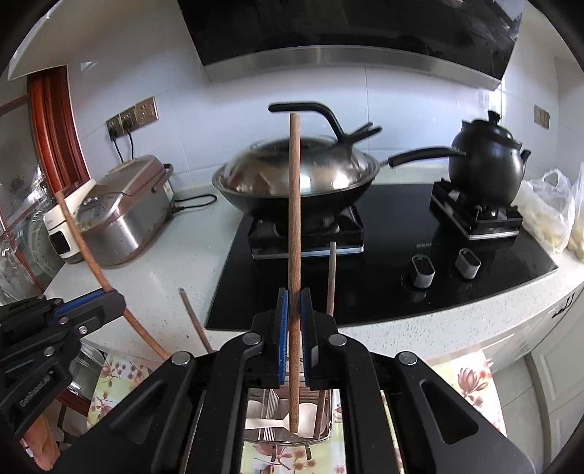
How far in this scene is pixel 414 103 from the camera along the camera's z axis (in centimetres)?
53.6

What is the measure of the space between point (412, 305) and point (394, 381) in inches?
10.85

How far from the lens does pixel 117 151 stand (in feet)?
2.050

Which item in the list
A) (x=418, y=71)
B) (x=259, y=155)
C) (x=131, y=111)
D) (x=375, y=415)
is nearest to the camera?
(x=375, y=415)

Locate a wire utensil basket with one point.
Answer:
(321,435)

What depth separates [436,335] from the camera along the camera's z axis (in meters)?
0.249

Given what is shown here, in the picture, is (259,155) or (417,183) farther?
(417,183)

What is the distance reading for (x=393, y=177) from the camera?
661 millimetres

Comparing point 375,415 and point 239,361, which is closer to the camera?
point 375,415

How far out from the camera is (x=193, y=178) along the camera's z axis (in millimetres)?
720

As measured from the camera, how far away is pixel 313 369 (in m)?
0.071

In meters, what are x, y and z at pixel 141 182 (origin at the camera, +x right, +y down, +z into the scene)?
(-0.387, -0.150, 0.464)

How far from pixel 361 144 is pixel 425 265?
479mm

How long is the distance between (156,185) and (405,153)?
604mm

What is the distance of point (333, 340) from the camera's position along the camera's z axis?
0.260ft

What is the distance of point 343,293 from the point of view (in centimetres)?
33.5

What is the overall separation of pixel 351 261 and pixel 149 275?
1.415ft

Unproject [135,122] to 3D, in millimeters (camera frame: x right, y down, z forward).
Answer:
(-556, -420, 568)
